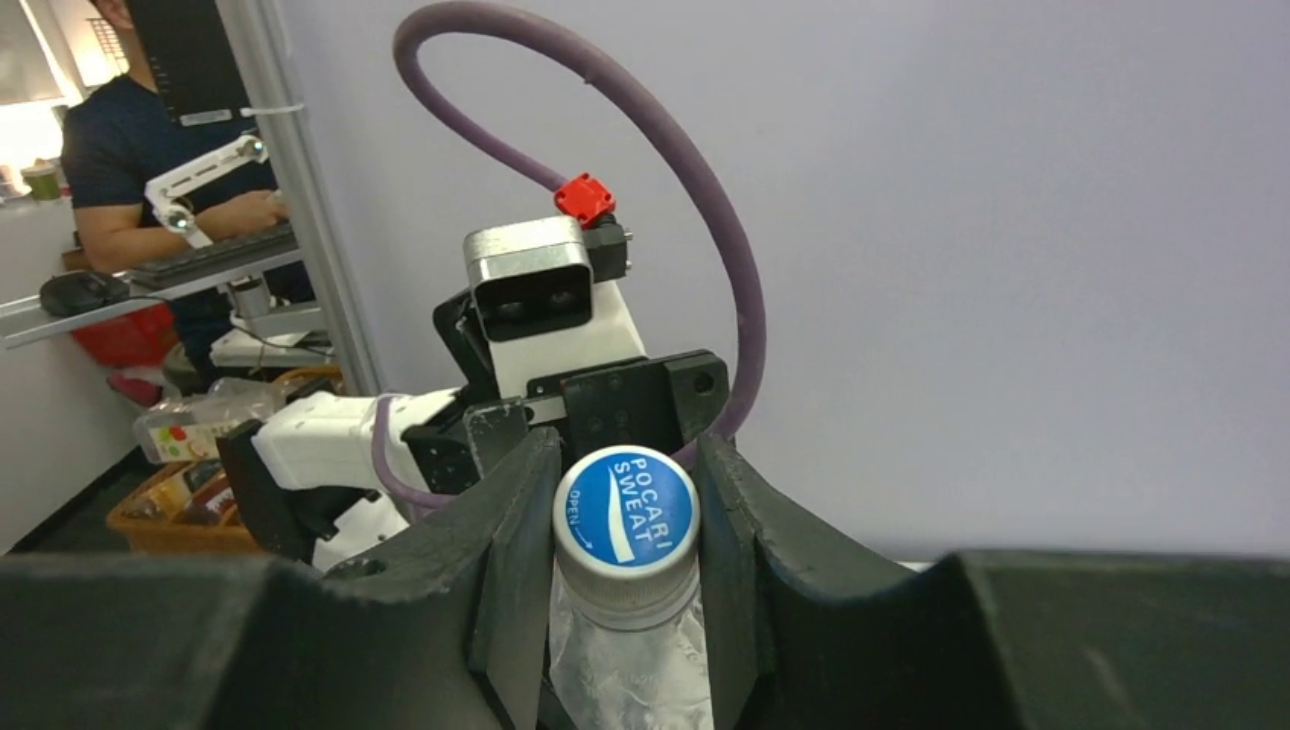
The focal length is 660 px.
distance from camera to the blue label at (629,510)?
approximately 12.8 cm

What's the blue label at (629,510)'s width?
approximately 2.4 cm

